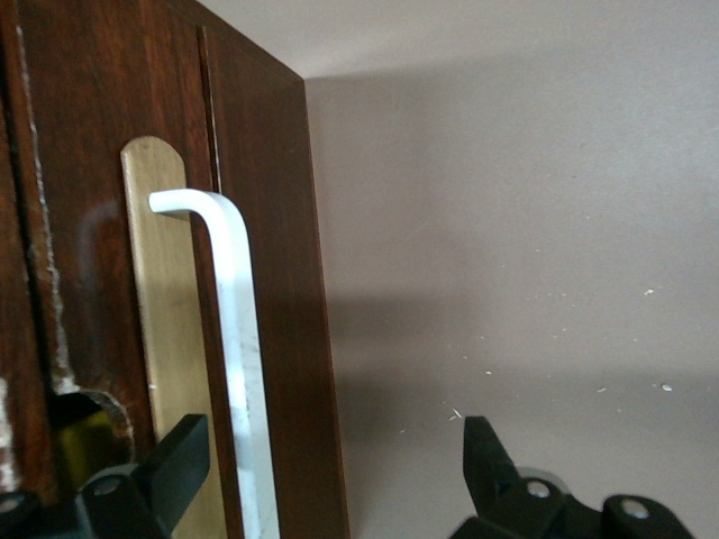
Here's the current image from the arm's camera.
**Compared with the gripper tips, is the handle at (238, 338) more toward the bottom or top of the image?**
top

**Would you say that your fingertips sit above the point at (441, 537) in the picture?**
yes

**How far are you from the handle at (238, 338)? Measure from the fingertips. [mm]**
53 mm

